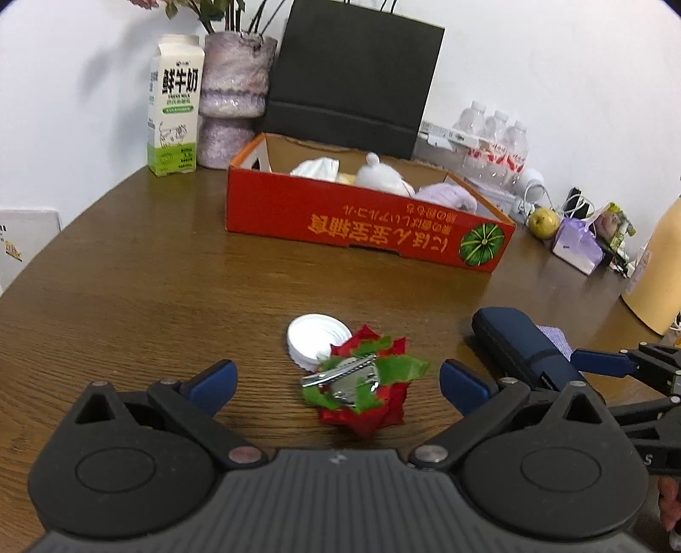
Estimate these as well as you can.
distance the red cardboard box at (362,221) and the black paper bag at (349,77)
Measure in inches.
11.4
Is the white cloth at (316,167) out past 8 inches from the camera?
Yes.
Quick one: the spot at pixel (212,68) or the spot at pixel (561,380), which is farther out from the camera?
spot at pixel (212,68)
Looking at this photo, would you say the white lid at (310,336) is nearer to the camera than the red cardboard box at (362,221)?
Yes.
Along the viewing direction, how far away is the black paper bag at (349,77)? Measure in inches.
16.9
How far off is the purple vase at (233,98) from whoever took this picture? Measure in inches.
16.3
